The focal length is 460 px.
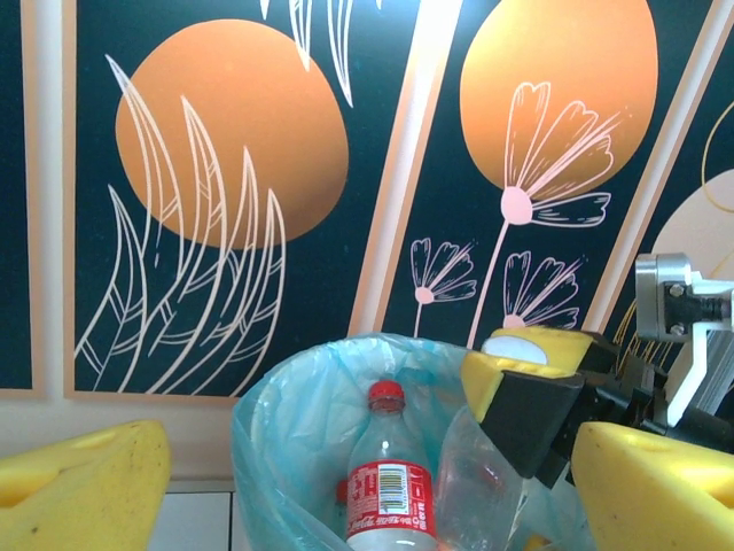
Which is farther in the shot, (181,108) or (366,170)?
(366,170)

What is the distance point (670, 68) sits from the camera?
54.7cm

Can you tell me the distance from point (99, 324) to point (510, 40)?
54.8 centimetres

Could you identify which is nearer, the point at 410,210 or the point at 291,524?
the point at 291,524

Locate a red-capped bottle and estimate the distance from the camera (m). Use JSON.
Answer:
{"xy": [388, 482], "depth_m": 0.308}

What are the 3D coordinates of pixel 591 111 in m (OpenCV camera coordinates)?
(0.274, -0.201, 0.544)

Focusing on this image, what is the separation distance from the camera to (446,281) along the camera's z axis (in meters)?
0.583

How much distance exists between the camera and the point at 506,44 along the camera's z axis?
19.32 inches

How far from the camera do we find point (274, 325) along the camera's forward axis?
1.799 ft

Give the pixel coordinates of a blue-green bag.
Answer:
(287,436)

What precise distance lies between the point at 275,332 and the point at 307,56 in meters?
0.308

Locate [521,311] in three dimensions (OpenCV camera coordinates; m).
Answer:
(0.217, 0.047, 0.629)

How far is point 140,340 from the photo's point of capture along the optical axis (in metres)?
0.516

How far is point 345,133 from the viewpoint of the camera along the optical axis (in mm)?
486

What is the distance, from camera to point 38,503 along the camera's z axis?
6.2 centimetres

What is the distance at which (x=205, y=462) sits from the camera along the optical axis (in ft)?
1.955

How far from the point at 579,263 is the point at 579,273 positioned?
16 millimetres

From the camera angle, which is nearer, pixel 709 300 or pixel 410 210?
pixel 709 300

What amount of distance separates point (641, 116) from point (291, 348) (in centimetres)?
52.4
